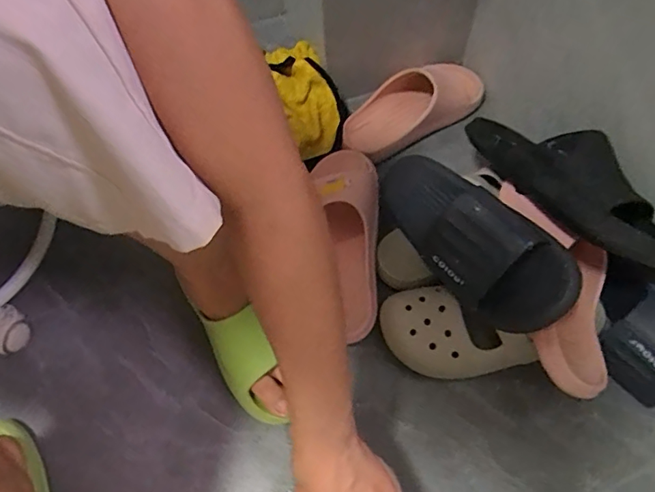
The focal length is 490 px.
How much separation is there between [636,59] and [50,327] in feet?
2.409

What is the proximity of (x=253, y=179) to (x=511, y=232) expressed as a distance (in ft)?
0.933

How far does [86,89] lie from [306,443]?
0.309m

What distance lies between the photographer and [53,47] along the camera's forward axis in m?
0.197

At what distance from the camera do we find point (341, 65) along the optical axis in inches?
28.48

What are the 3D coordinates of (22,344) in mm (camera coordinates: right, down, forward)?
(-367, 118, 586)

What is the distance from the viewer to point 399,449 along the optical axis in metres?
0.528

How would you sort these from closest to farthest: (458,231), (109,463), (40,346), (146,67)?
(146,67), (458,231), (109,463), (40,346)

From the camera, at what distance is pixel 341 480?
412mm

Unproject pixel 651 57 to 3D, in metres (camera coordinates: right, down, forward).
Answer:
(0.328, -0.191, 0.494)

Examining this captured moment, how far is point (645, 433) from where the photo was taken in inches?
20.75

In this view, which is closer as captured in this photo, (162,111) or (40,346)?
(162,111)

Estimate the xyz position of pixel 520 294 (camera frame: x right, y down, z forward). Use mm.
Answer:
(181, 45, 458)

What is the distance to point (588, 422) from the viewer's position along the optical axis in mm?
535

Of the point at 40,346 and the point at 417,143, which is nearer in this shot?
the point at 40,346

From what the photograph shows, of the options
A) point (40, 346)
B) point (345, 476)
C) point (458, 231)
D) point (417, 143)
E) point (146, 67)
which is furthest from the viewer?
point (417, 143)

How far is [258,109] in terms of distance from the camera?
278 mm

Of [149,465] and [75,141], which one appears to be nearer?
[75,141]

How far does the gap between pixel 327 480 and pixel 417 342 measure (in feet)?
0.613

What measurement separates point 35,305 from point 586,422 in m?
0.664

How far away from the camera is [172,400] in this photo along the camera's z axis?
55.9cm

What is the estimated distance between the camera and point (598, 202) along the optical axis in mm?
449

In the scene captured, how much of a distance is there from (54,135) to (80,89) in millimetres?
35
